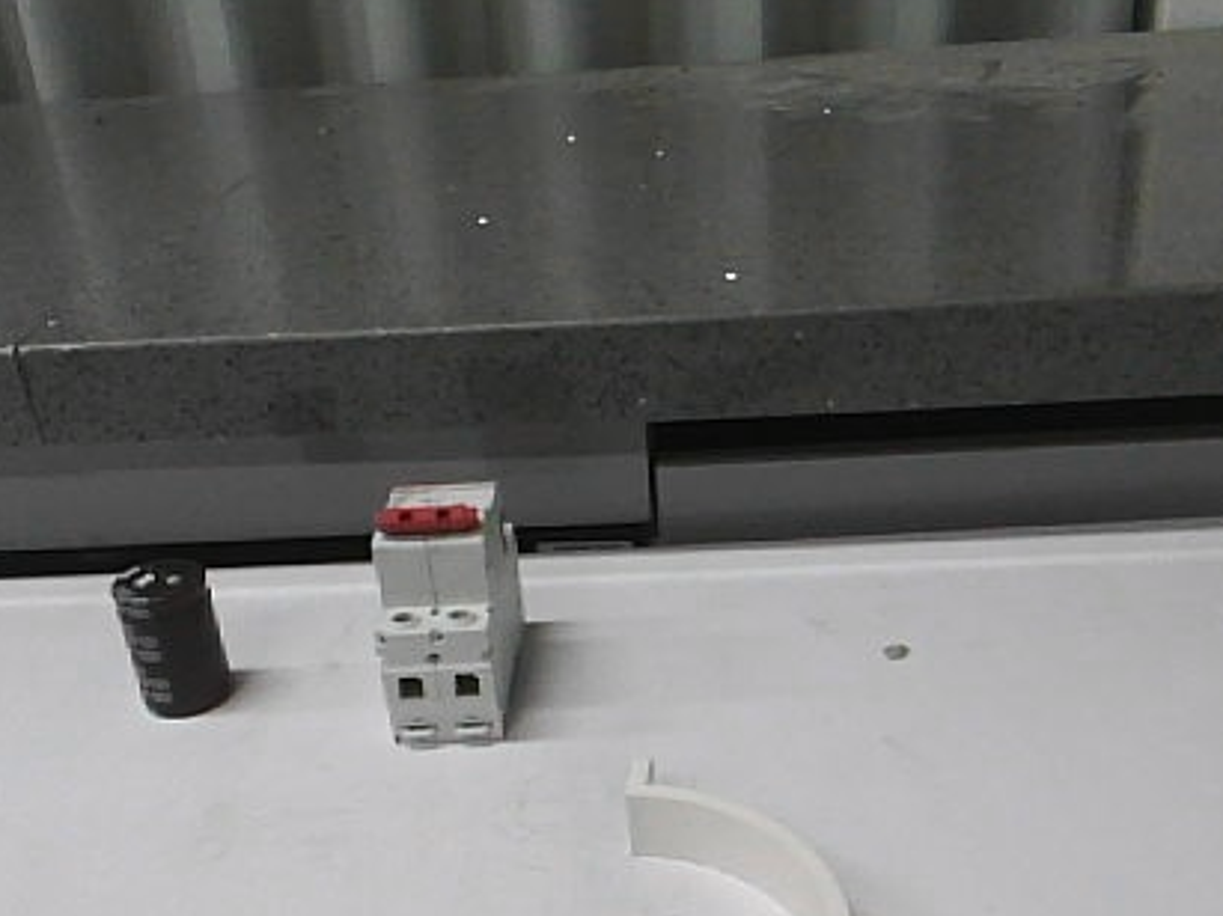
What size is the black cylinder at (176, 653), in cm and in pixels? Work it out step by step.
True span ~ 5.1 cm
Edges: (154, 564), (191, 714)
Span in the image = sqrt((191 - 154)**2 + (714 - 564)**2) = 154 px
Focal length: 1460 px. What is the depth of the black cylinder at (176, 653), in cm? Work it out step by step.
Distance from the camera = focal length * true span / span in the image = 1460 * 5.1 / 154 = 48.4 cm
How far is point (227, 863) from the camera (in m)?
0.422
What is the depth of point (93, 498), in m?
0.580
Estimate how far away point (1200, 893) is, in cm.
38.3
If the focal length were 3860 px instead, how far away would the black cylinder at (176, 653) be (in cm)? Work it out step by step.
Distance from the camera = focal length * true span / span in the image = 3860 * 5.1 / 154 = 127.8 cm
